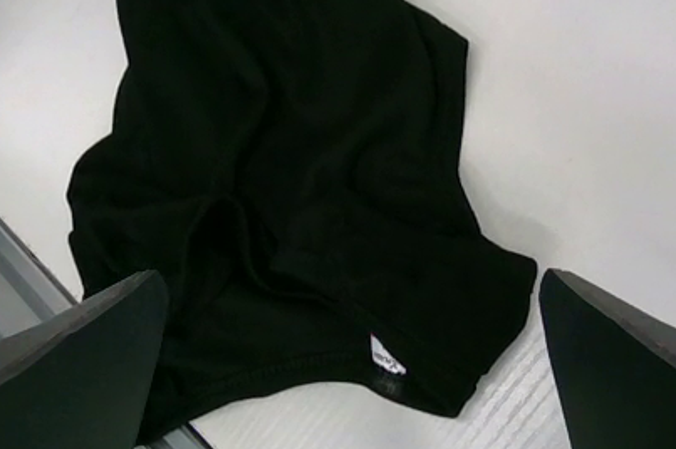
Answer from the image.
**How far forward of the tool tip is the black cloth near <274, 170>, along the tool axis (cm)? Format: JSON**
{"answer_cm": 15.0}

**In this picture, the black cloth near <274, 170> is left of the gripper or right? Format: JSON**
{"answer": "left"}

